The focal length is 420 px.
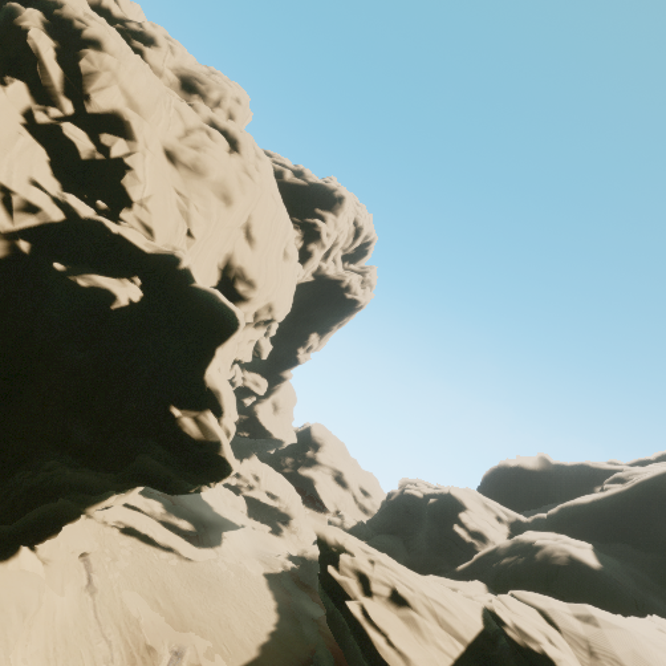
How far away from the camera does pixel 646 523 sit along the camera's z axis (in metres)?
45.3

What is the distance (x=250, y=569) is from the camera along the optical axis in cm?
4604

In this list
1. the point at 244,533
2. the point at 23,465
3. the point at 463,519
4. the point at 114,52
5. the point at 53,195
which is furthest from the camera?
the point at 244,533

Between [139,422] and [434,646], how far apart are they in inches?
555

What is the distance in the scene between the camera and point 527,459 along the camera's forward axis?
72559mm

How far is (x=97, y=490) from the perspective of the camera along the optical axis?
17840 millimetres

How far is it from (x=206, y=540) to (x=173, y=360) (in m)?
38.7

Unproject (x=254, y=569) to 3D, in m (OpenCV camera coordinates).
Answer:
(-8.73, 25.61, 46.16)

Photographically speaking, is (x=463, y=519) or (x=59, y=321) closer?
(x=59, y=321)

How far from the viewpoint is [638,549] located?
43226 mm

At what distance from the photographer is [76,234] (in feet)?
47.2

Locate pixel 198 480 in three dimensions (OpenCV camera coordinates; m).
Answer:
(-4.93, 5.33, 15.24)

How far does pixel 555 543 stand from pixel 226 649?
29.6 m

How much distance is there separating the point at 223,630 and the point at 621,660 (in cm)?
3099

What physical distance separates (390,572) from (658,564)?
35.5 m

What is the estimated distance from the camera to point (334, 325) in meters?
65.3

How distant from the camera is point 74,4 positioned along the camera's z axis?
23.9 meters

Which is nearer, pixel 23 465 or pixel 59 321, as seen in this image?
pixel 59 321

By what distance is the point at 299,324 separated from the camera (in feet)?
195

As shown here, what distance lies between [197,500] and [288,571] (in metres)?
13.5

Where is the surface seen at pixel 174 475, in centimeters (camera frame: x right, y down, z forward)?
(-608, 540, 1595)

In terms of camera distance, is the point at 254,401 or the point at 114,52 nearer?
the point at 114,52

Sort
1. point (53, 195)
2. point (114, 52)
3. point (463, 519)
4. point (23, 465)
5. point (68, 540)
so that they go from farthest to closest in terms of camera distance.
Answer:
point (463, 519) → point (68, 540) → point (114, 52) → point (53, 195) → point (23, 465)
